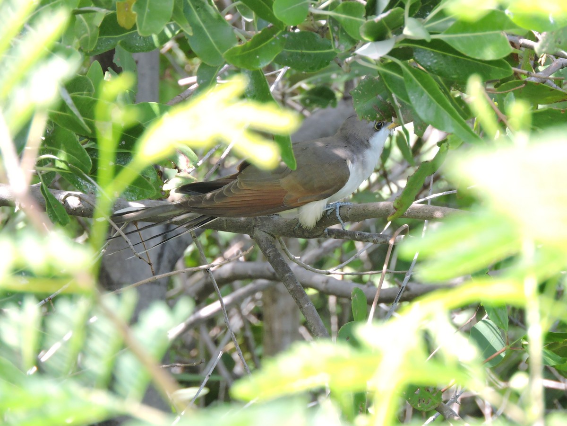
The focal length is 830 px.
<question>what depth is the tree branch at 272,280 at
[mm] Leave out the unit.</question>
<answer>796</answer>
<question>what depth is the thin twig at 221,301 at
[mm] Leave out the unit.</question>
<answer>646</answer>
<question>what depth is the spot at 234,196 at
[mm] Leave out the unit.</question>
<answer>697</answer>
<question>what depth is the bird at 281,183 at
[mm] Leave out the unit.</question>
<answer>745</answer>
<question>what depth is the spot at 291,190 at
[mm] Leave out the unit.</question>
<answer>741</answer>
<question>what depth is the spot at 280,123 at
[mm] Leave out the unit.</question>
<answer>339</answer>
